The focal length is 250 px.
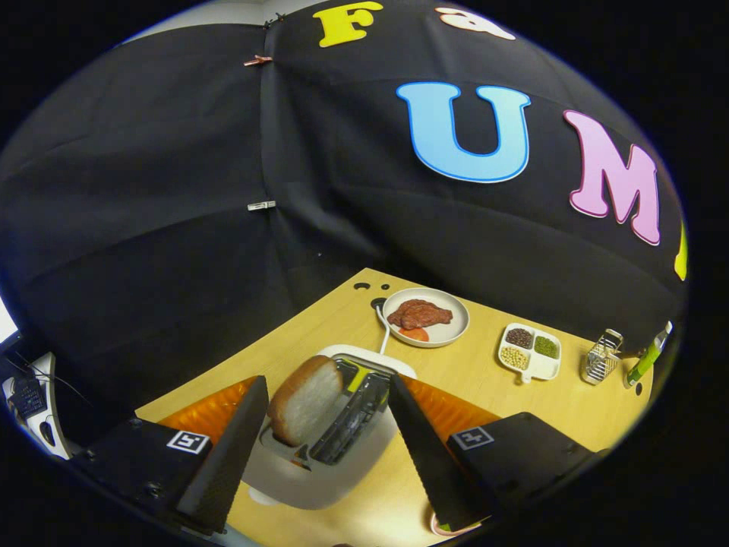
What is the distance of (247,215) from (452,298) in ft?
2.285

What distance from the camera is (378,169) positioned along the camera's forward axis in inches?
25.50

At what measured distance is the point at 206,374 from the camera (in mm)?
360

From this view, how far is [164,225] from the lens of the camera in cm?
51.4

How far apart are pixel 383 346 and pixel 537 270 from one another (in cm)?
44.5

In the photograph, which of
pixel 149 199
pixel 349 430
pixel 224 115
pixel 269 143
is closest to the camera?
pixel 349 430

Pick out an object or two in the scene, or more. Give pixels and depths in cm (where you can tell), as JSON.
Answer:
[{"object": "white plate", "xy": [455, 334], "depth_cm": 49.9}, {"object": "metal grater", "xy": [600, 357]}, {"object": "white toaster", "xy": [324, 463], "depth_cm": 13.6}, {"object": "wooden table", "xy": [476, 380], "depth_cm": 38.1}]

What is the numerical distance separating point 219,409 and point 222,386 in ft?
1.136

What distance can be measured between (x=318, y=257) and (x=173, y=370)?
709 mm

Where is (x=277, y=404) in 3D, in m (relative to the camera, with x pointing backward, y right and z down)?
(-0.139, -0.056, 0.102)

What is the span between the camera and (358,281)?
740 millimetres

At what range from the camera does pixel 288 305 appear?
39.40 inches

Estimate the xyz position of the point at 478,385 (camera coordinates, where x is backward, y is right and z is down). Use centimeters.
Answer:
(-36.8, 21.1, 22.1)

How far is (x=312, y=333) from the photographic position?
505mm

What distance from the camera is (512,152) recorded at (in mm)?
432

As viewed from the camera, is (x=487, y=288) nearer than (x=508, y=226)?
No

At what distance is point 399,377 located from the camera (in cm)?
13.9

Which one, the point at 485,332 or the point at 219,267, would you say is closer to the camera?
the point at 485,332
